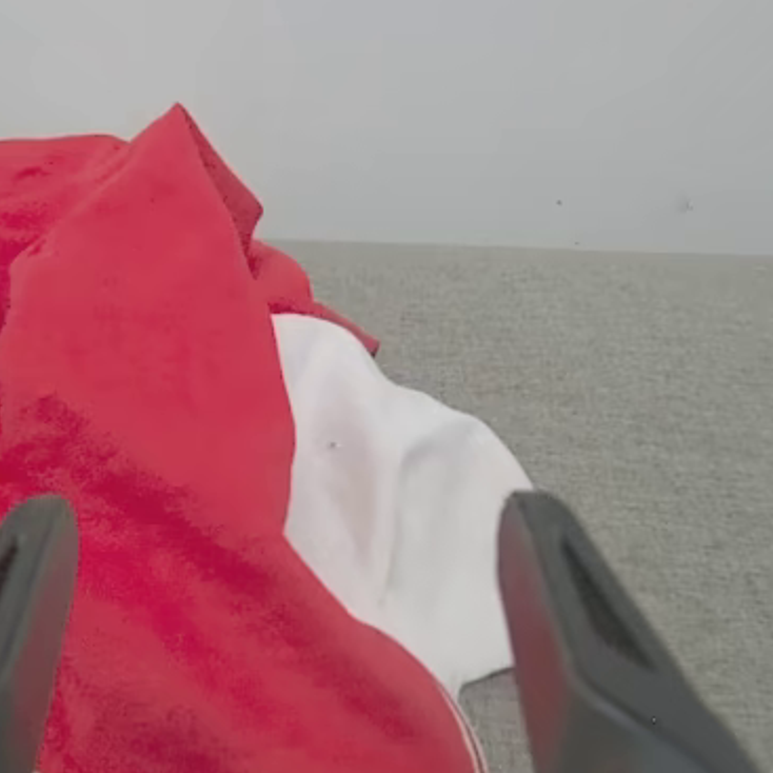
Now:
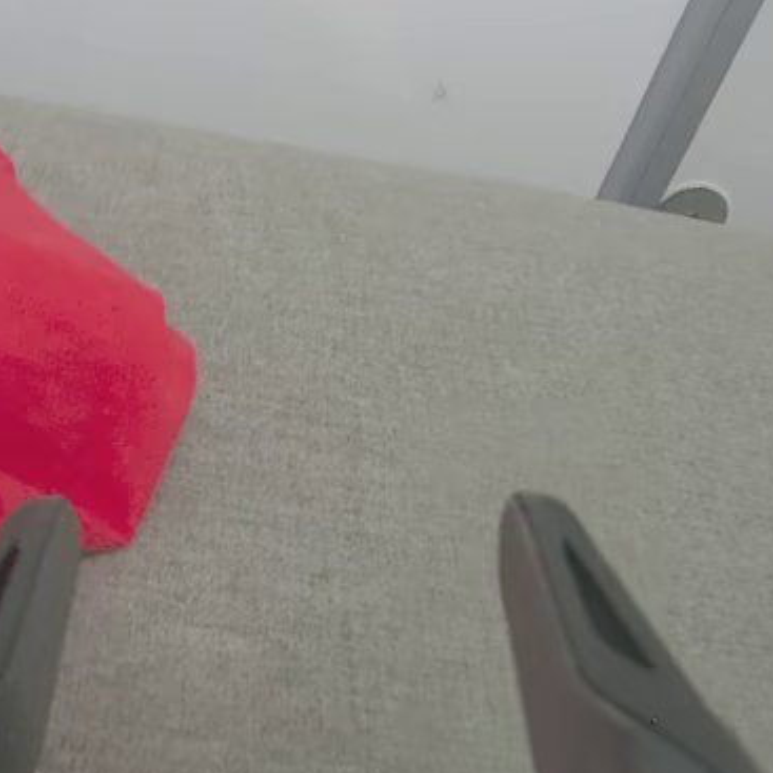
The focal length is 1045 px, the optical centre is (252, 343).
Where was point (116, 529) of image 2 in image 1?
hidden
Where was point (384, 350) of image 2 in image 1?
[714, 375]
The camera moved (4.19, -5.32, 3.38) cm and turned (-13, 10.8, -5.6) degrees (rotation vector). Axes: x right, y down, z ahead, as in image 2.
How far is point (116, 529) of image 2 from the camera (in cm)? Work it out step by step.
Match in image 1: hidden, so can't triangulate
Depth by eye ≈ 21.9 cm
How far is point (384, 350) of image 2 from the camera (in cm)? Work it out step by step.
Match in image 1: (714, 375)
Lens distortion: small
Corrected for the turn = (714, 375) rotated by (13, -10.8, 5.6) degrees = (505, 174)
Shift in y = 174 − 350 = -176 px
Pixels from centre = 174 − 343 = -169 px
Depth = (focal length × move down − pixels from centre × move ahead) ÷ shift = (1045 × (-5.32) − (-169) × 3.38) ÷ (-176) = (-5559.4 − (-571.22)) ÷ (-176) = -4988.18 ÷ (-176) = 28.3 cm
